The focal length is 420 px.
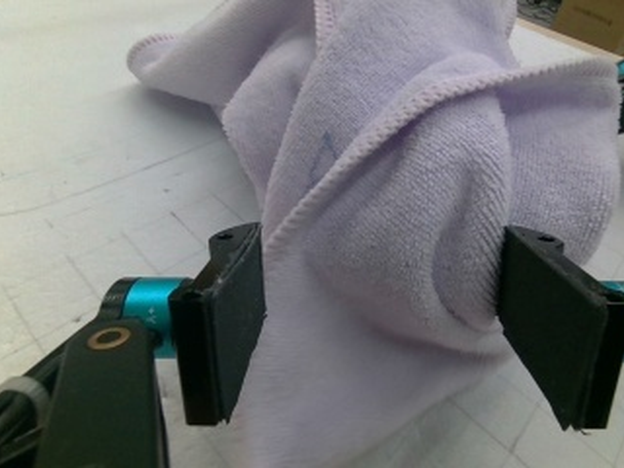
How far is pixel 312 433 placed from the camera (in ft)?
0.361

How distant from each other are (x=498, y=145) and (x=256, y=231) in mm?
56

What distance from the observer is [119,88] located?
23.9 cm

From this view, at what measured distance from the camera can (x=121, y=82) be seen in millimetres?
244

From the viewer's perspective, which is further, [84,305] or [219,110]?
[219,110]

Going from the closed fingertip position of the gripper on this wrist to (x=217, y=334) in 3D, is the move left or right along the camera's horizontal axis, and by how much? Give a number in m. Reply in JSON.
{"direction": "left", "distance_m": 0.032}

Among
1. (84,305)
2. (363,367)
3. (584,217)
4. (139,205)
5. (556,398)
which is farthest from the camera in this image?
(139,205)

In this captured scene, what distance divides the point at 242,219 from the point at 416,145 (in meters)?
0.100

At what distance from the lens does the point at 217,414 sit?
70 millimetres

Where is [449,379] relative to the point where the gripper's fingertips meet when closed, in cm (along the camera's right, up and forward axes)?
(2.4, -3.6, 1.2)

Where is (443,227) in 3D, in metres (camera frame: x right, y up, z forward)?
(0.032, 0.002, 0.102)

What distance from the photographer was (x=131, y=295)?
8.1 cm

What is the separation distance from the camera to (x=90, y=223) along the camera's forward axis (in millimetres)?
166

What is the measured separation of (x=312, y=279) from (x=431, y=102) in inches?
1.96

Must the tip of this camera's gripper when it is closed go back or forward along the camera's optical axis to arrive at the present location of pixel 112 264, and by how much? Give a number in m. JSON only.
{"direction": "forward", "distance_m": 0.040}

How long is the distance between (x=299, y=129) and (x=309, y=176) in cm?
1.1

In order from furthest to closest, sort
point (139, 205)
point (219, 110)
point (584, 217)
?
1. point (219, 110)
2. point (139, 205)
3. point (584, 217)

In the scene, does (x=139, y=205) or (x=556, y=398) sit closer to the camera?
(x=556, y=398)

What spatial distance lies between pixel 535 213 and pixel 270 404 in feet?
0.252

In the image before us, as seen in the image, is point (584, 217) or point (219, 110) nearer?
point (584, 217)

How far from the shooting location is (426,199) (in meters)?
0.100

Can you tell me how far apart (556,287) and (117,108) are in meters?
0.223

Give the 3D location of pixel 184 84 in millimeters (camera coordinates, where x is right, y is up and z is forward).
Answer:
(-61, 72, 209)

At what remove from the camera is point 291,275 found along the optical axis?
0.349 ft

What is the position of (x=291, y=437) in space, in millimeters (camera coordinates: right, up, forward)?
(-5, -52, 107)

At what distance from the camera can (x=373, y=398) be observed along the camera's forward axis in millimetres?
120

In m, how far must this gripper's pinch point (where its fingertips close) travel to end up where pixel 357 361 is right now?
0.027
